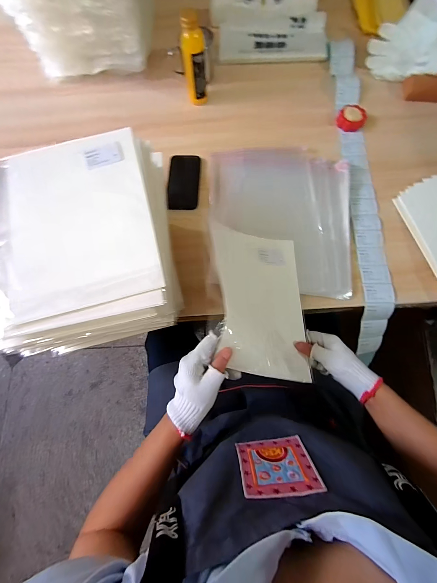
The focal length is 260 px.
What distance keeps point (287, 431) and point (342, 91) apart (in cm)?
79.2

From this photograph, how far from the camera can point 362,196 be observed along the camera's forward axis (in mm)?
590

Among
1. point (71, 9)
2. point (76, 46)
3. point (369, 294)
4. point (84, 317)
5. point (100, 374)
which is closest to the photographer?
point (84, 317)

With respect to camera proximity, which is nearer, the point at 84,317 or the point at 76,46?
the point at 84,317

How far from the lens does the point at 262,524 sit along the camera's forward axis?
215 mm

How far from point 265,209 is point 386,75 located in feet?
1.700

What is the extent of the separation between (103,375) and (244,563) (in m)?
1.220

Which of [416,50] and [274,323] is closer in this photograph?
[274,323]

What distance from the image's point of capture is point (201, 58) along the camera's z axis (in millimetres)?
604

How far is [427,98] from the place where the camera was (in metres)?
0.639

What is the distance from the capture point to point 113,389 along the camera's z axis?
1.233 metres

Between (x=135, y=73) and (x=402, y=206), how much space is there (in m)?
0.772

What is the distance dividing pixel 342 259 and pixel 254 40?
66.3 centimetres

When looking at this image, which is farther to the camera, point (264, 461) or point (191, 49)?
point (191, 49)

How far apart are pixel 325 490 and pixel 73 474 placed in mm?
1260

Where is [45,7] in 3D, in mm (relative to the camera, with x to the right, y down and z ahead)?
(-385, -633, 583)

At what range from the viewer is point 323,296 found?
1.755 feet

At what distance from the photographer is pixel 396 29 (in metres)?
0.654

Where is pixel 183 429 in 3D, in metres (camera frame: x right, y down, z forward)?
(-0.047, 0.183, 0.347)

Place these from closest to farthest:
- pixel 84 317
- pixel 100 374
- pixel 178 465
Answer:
pixel 84 317 → pixel 178 465 → pixel 100 374

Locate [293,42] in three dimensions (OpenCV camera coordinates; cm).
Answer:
(20.4, -67.6, 71.0)

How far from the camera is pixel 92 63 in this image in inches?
27.58

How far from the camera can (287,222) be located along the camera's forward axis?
588 mm
